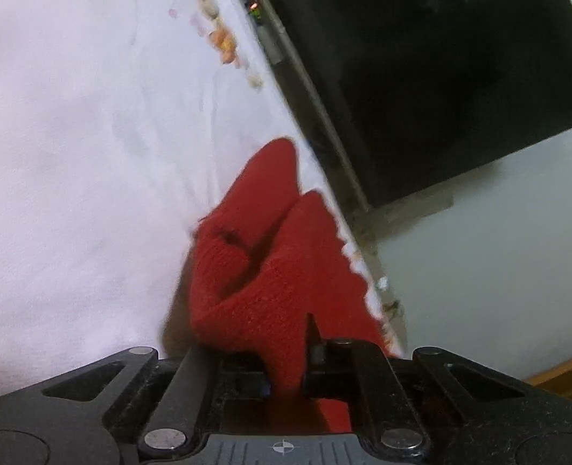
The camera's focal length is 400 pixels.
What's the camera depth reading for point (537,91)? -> About 75 cm.
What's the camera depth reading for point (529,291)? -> About 123 cm.
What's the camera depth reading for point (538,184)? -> About 109 cm.
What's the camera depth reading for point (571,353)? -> About 129 cm.
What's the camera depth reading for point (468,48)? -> About 75 cm.
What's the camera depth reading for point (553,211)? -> About 111 cm.
